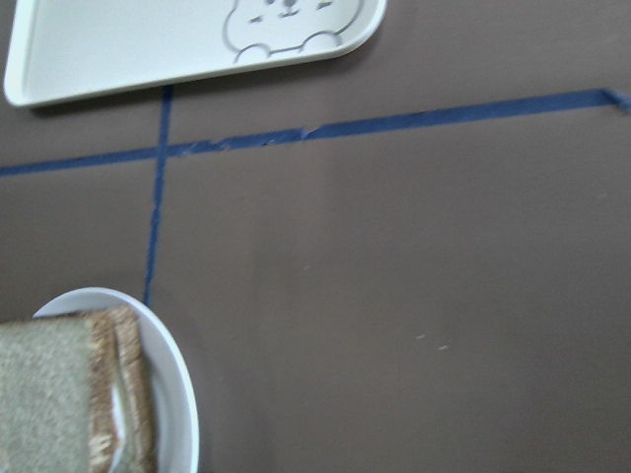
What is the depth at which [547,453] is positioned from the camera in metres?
0.235

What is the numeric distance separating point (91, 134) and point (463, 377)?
0.362 meters

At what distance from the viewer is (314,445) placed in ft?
0.931

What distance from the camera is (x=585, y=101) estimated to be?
0.825ft

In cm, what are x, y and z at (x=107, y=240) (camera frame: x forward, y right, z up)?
(37.8, -17.3, -0.5)

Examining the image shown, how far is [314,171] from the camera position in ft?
1.022

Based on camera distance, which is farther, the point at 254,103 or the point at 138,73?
the point at 138,73

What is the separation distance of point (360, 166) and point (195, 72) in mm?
154

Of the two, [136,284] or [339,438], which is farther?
[136,284]

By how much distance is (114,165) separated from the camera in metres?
0.387

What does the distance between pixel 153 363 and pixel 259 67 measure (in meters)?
0.224

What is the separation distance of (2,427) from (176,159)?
221 mm

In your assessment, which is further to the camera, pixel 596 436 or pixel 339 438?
pixel 339 438

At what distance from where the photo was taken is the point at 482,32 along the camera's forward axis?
0.280 m

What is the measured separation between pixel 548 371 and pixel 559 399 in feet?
0.047

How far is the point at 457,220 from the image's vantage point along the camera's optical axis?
0.884 ft

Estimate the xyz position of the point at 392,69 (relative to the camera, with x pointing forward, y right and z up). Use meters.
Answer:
(0.299, 0.050, 0.109)

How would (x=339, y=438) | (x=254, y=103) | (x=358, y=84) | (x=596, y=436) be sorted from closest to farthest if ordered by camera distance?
(x=596, y=436) → (x=339, y=438) → (x=358, y=84) → (x=254, y=103)

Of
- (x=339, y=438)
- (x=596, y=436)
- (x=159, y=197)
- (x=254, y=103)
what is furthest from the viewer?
(x=159, y=197)

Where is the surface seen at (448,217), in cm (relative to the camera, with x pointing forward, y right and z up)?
(27.2, 7.8, 1.1)

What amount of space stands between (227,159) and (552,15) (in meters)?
0.230

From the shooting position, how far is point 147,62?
15.32 inches

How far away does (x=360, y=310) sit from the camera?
0.934 ft
